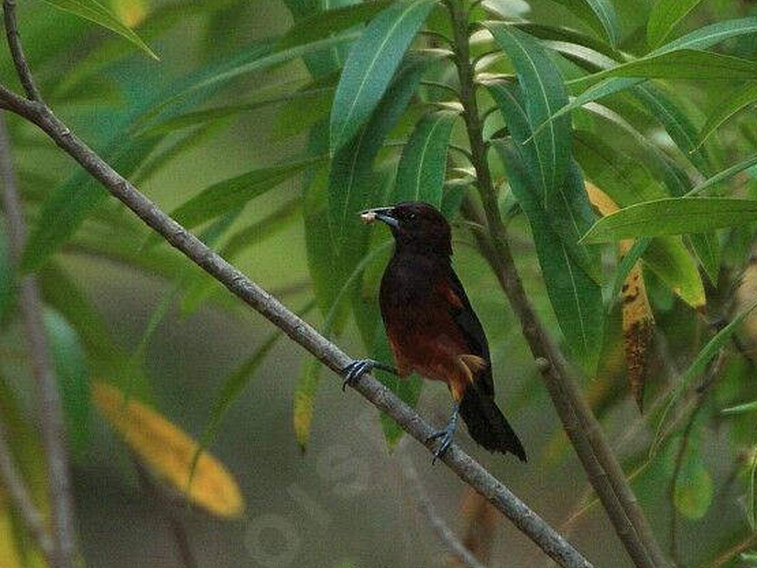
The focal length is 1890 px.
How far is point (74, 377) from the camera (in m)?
1.900
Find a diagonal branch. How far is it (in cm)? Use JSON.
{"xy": [47, 430], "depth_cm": 174.7}
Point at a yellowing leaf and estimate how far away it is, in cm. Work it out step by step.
Position in the image: (630, 306)
Edge pixels: (595, 186), (641, 407)
Apparent size = sqrt((641 - 595)**2 + (407 - 186)**2) = 226 px
Actual size ~ 15.0 cm
Distance = focal length * actual size / apparent size = 1890 * 15.0 / 226 = 125.4 cm
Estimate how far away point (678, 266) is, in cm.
129.3
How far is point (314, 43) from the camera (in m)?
1.354
